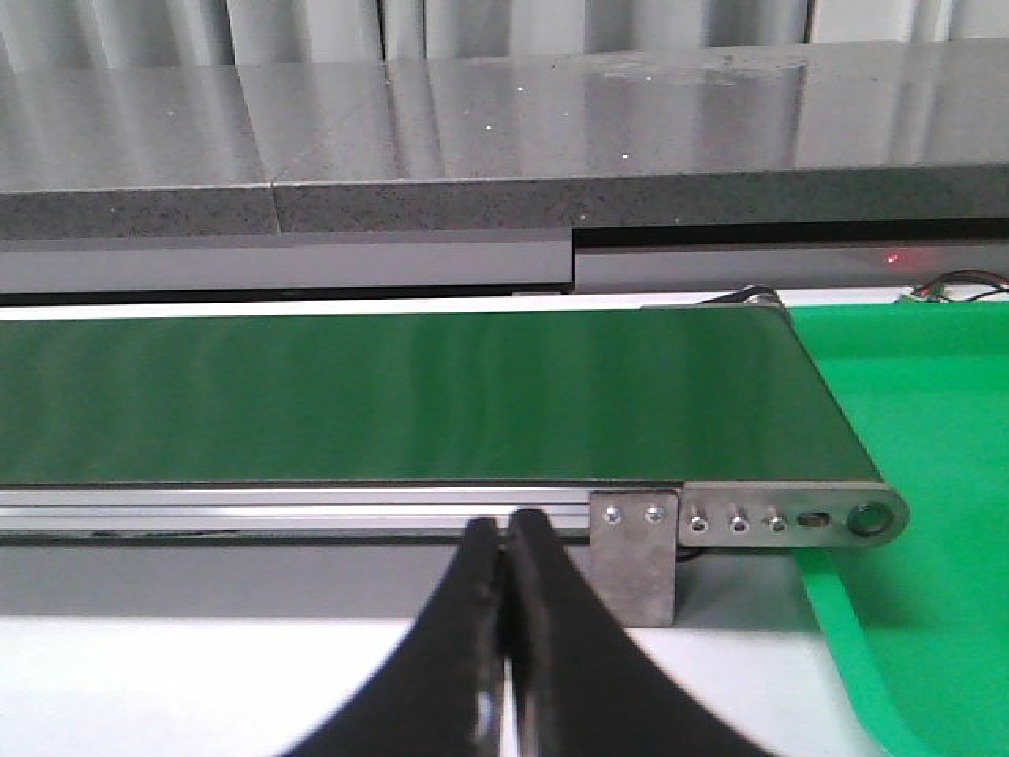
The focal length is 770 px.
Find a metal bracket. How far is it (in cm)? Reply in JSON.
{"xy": [632, 524], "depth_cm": 29.6}
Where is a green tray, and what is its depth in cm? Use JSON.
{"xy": [912, 611], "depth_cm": 31.8}
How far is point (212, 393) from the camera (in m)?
0.364
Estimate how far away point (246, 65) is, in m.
1.122
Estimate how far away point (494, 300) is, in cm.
61.1
